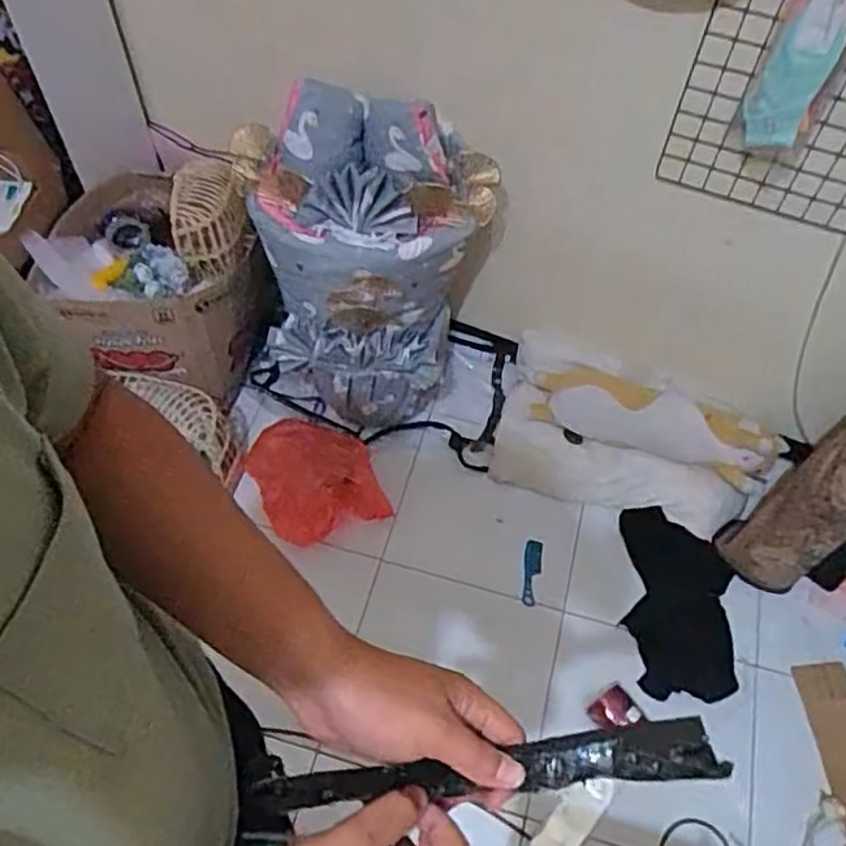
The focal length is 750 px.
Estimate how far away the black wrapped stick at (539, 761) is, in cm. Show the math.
Edge pixels: (252, 785), (712, 752)
Physical size ≈ 27.6 cm
Apparent size = √((712 − 252)² + (785 − 752)²) = 461 px
Distance from the camera = focal length × physical size / apparent size = 750 × 27.6 / 461 = 44.9 cm
